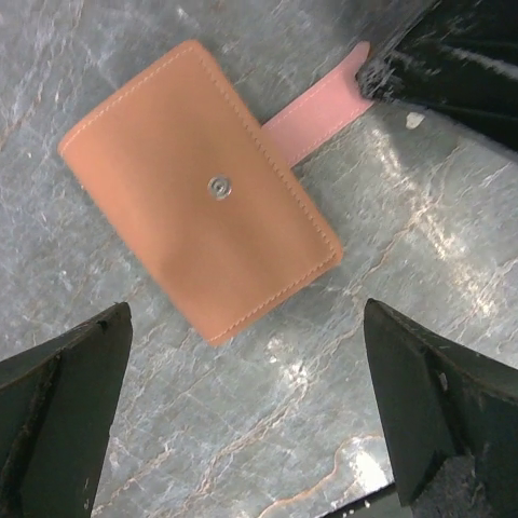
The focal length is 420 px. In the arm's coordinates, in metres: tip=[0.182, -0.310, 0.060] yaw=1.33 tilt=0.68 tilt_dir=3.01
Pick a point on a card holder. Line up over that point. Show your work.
Card holder: pixel (196, 189)
Spot straight below the gripper: (253, 295)
Gap right in the picture ≈ -0.022 m
Gap up in the picture ≈ 0.043 m
Picture right, in the arm's axes = (cos(yaw), sin(yaw)) = (cos(1.33), sin(1.33)) = (0.238, 0.971)
Picture up, in the arm's axes = (-sin(yaw), cos(yaw)) = (-0.971, 0.238)
Move = gap right × picture right + gap up × picture up = -0.022 × (0.238, 0.971) + 0.043 × (-0.971, 0.238) = (-0.047, -0.011) m
Target = tip + move = (0.182, -0.310) + (-0.047, -0.011) = (0.135, -0.321) m
Length of the move = √((-0.047)² + (-0.011)²) = 0.048 m
Lined up before moving (within 0.02 m)? 0.048 ≥ 0.02, so no
